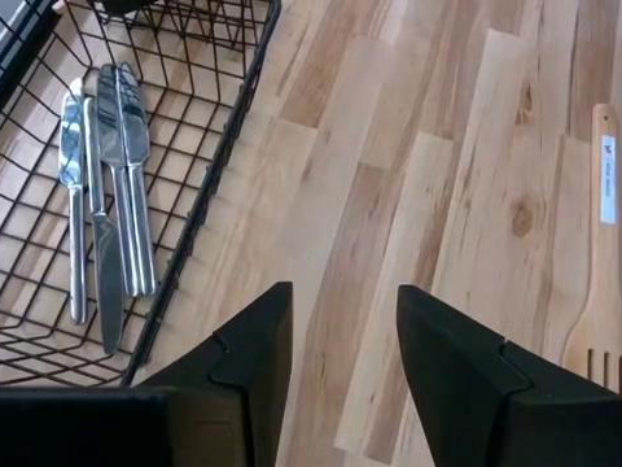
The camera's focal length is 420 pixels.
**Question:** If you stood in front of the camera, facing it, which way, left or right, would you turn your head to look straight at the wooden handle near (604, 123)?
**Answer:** Left

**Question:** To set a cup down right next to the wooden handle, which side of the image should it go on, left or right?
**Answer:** Right

